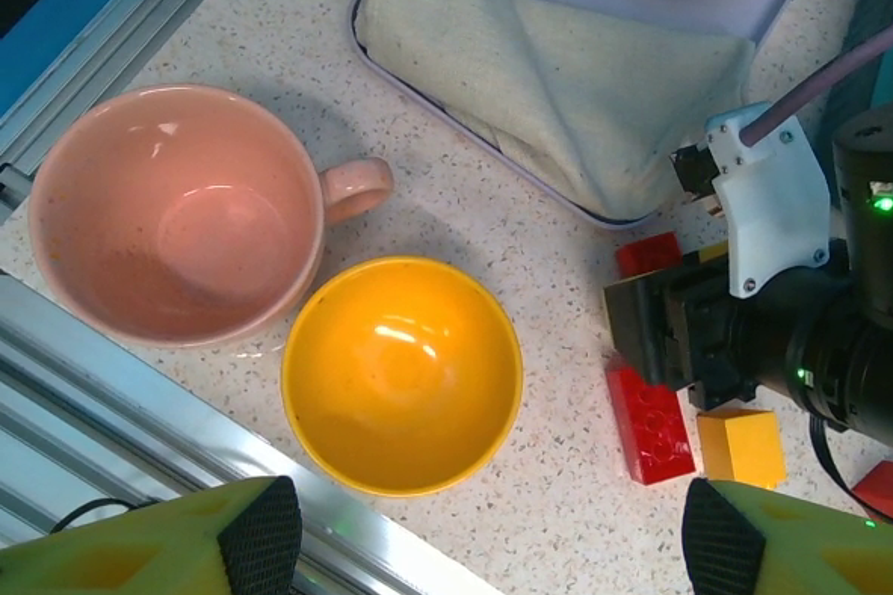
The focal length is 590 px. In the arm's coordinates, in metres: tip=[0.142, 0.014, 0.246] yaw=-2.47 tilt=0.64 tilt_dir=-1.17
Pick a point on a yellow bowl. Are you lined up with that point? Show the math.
Yellow bowl: at (402, 373)
Where the gripper would land if it went straight down: (412, 419)
Gap right in the image: about -0.006 m
Gap up in the image: about 0.024 m
Image right, in the arm's axes = (cos(yaw), sin(yaw)) = (cos(-2.47), sin(-2.47)) = (-0.783, -0.622)
Image up, in the arm's axes = (-sin(yaw), cos(yaw)) = (0.622, -0.783)
Move = gap right * image right + gap up * image up = -0.006 * (-0.783, -0.622) + 0.024 * (0.622, -0.783) = (0.020, -0.015) m
Target = tip + move = (0.142, 0.014) + (0.020, -0.015) = (0.162, -0.001) m
Length of the move = sqrt(0.020^2 + (-0.015)^2) = 0.025 m
Lined up (within 0.02 m)? 0.025 >= 0.02, so no
